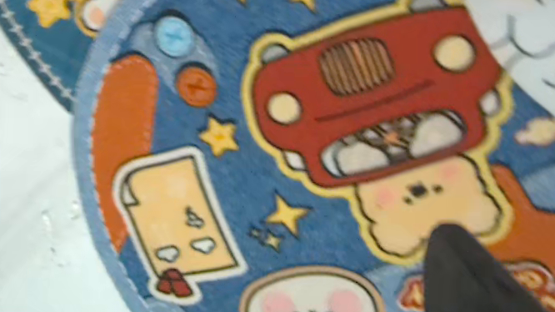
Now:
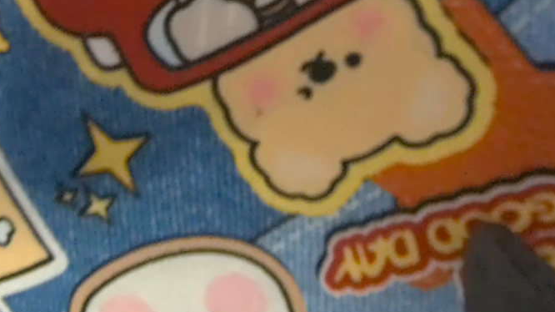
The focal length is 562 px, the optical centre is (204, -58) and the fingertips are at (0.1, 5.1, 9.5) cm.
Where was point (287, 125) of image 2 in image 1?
[394, 215]
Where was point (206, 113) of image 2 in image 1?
[348, 202]
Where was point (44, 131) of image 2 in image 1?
[248, 195]
